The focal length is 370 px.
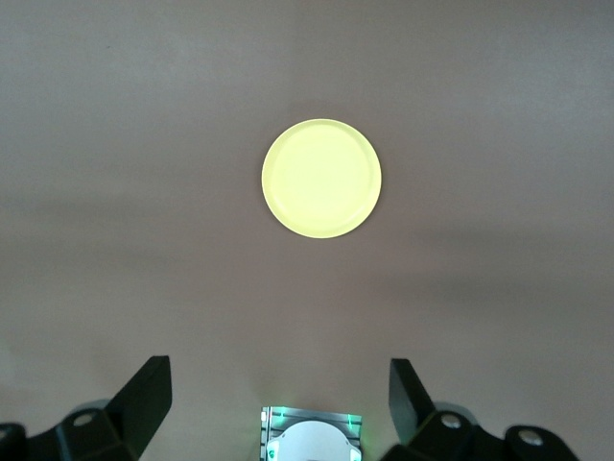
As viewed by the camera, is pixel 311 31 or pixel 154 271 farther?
pixel 154 271

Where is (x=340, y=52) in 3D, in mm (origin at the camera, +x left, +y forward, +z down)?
(-45, 542, -263)

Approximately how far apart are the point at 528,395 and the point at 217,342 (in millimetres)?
569

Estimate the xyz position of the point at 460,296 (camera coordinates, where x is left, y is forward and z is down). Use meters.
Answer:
(-0.255, 0.623, 0.108)

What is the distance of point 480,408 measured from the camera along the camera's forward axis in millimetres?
674

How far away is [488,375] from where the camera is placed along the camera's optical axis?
25.85 inches

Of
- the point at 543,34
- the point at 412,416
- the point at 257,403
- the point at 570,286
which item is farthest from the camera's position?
the point at 257,403

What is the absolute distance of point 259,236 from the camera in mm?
619

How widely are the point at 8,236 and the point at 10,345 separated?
8.63 inches

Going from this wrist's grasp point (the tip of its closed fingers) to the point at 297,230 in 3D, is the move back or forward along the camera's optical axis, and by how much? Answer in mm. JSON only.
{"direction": "forward", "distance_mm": 441}

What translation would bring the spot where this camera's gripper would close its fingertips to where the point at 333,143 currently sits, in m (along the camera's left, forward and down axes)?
(-0.048, 0.408, -0.196)

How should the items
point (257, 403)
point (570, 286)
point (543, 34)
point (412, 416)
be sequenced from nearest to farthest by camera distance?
point (412, 416), point (543, 34), point (570, 286), point (257, 403)

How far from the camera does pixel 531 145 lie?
558 millimetres

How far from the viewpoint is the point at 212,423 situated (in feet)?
2.359

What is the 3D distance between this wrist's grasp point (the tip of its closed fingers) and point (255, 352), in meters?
0.542

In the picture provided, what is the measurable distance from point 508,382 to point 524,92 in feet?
1.607

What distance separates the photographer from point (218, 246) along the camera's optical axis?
0.627 m

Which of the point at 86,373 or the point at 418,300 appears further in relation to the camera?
the point at 86,373

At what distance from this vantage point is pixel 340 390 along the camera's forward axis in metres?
0.683

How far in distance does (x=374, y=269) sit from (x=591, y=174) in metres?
0.361

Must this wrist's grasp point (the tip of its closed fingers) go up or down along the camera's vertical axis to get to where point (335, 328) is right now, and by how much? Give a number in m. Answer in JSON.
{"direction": "down", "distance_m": 0.110}

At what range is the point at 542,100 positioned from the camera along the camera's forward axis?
541mm

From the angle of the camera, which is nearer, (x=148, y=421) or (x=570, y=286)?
(x=148, y=421)

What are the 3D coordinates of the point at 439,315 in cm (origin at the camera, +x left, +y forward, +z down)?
(-22.4, 63.5, 14.3)

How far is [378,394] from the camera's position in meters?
0.681

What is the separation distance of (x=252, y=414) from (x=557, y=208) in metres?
0.645

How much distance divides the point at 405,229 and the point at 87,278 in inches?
22.03
